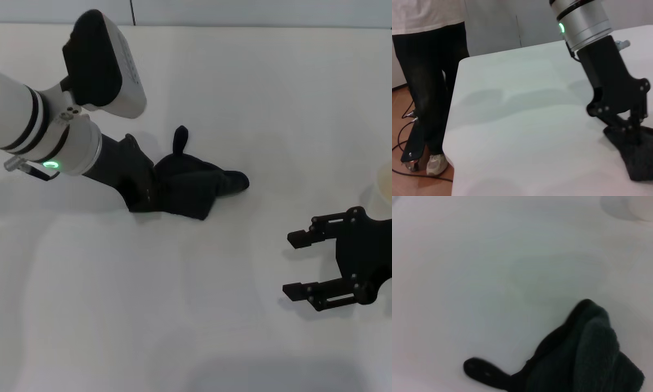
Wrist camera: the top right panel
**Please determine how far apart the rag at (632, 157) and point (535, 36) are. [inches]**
73.0

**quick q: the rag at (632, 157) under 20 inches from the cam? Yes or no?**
yes

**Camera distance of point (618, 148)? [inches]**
12.8

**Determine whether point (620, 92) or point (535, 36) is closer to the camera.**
point (620, 92)

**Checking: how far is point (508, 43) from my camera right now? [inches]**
79.8

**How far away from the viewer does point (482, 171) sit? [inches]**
13.2

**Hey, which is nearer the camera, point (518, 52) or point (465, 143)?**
point (465, 143)

